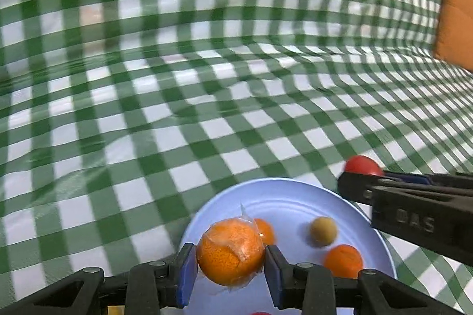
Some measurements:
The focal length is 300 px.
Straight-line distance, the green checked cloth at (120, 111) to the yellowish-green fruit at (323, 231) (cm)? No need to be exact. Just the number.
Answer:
28
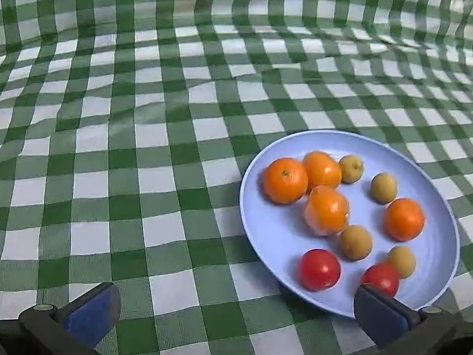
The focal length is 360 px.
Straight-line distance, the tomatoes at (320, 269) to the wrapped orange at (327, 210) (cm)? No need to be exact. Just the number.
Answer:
5
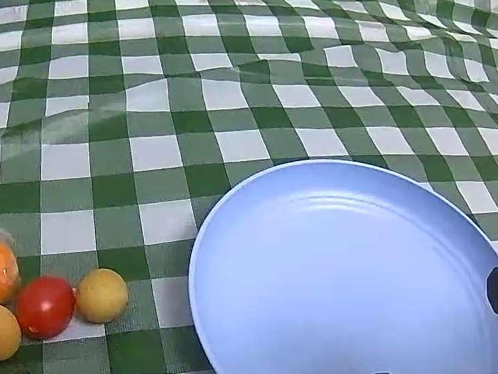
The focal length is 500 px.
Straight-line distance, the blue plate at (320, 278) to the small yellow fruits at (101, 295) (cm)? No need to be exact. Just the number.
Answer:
12
